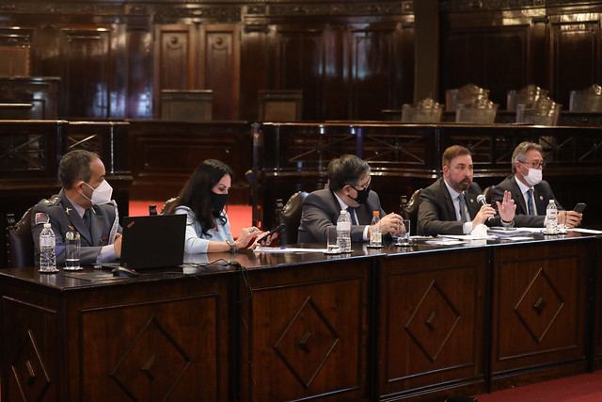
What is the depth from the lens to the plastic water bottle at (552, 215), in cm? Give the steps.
Edges: (550, 199), (551, 234)
Real size parallel to the image plane: about 21.4 cm
Apparent size = sqrt((551 - 550)^2 + (234 - 199)^2) = 35 px
Focal length: about 880 px
Depth = focal length * real size / apparent size = 880 * 21.4 / 35 = 538.1 cm
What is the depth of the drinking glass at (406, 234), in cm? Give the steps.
Edges: (405, 219), (403, 246)
Real size parallel to the image plane: about 14.6 cm
Apparent size = sqrt((405 - 403)^2 + (246 - 219)^2) = 27 px
Depth = focal length * real size / apparent size = 880 * 14.6 / 27 = 475.9 cm
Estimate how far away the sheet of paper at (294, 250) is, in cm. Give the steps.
Edges: (253, 249), (326, 250)
Real size parallel to the image plane: about 36.7 cm
Apparent size = sqrt((326 - 253)^2 + (250 - 249)^2) = 73 px
Depth = focal length * real size / apparent size = 880 * 36.7 / 73 = 442.4 cm
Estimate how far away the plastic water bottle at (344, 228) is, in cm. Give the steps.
Edges: (343, 209), (344, 253)
Real size parallel to the image plane: about 21.6 cm
Apparent size = sqrt((344 - 343)^2 + (253 - 209)^2) = 44 px
Depth = focal length * real size / apparent size = 880 * 21.6 / 44 = 432.0 cm
